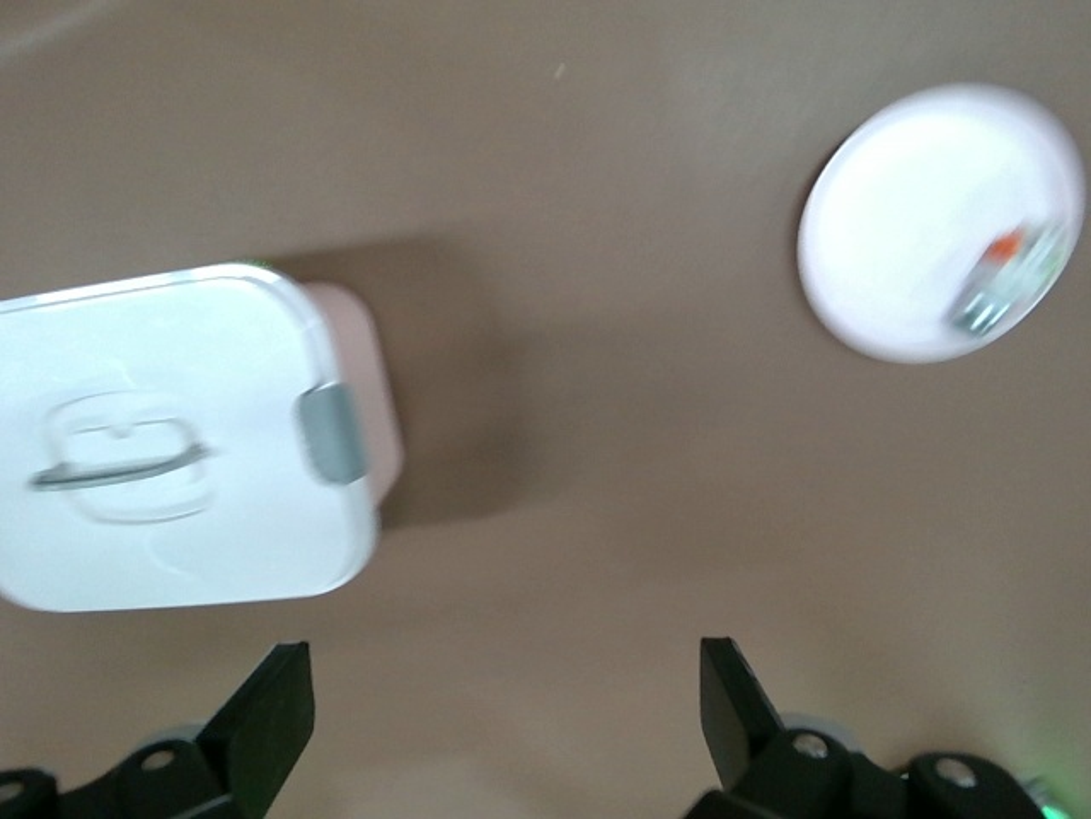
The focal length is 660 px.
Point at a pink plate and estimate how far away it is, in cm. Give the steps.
Location: (941, 224)
Endpoints: (851, 133), (1028, 311)
Size in pixels = √((1028 − 851)² + (311 − 133)²) = 251 px
Real size ≈ 18.2 cm
Depth = focal length × real size ÷ size in pixels = 660 × 18.2 ÷ 251 = 47.9 cm
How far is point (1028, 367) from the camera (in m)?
0.504
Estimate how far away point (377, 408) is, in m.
0.541
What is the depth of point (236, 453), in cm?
45.1
